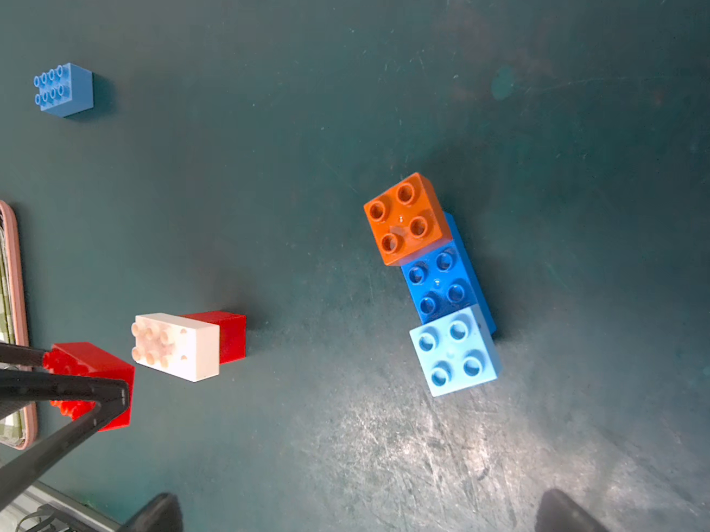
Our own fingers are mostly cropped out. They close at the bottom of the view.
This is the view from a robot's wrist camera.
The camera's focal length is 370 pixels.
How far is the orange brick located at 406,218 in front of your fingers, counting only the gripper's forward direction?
The forward distance from the fingertips along the gripper's axis to the orange brick located at 406,218 is 11.5 cm.
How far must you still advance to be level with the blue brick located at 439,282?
The approach-axis offset between the TCP and the blue brick located at 439,282 is 11.4 cm.
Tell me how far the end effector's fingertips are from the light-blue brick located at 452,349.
The straight-line distance between the gripper tips and the light-blue brick located at 452,349 is 9.6 cm.
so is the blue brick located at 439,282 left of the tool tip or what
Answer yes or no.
no
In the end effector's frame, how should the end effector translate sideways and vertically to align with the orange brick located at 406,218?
The sideways and vertical offset from the gripper's axis to the orange brick located at 406,218 is 2.8 cm right and 4.6 cm up.
